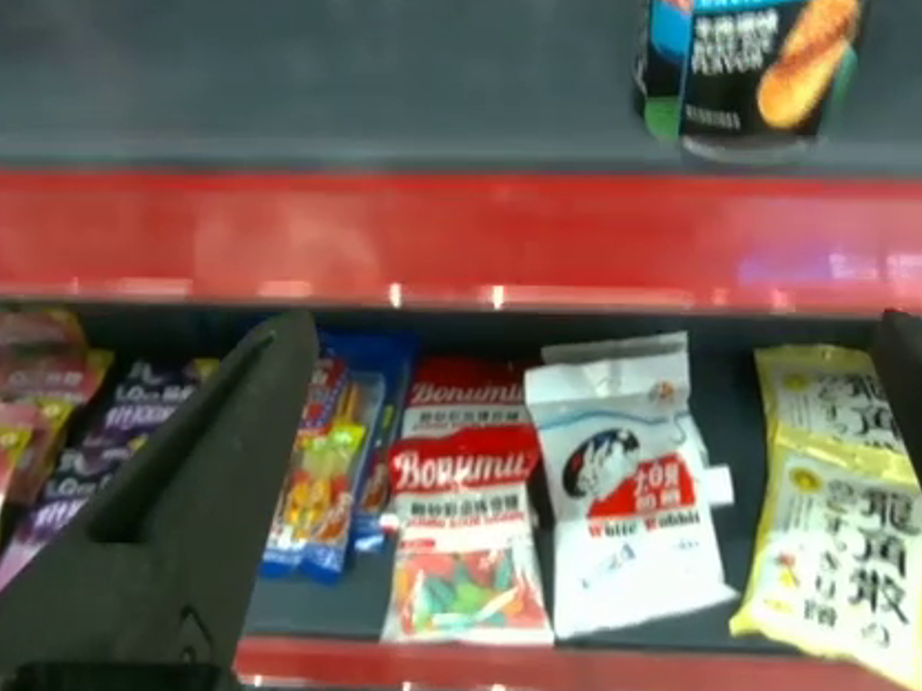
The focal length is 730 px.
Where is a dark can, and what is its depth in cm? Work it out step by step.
Pixel: (750, 47)
Edge pixels: (641, 54), (854, 54)
Apparent span = 854 - 641 = 213 px
Real span ≈ 7.5 cm
Distance = focal length × real span / apparent span = 730 × 7.5 / 213 = 25.7 cm
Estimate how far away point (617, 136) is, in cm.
28.7
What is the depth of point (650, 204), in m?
0.288
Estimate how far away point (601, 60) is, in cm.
31.4
